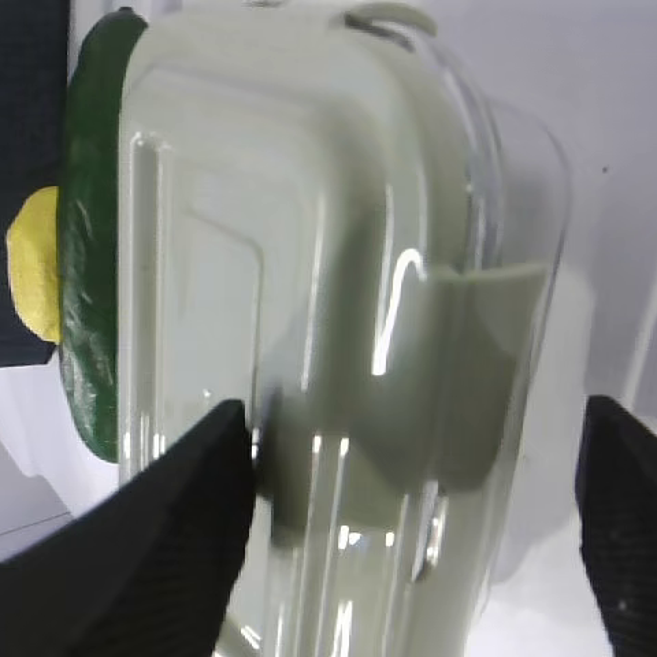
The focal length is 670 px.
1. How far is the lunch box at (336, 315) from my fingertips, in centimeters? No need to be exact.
4
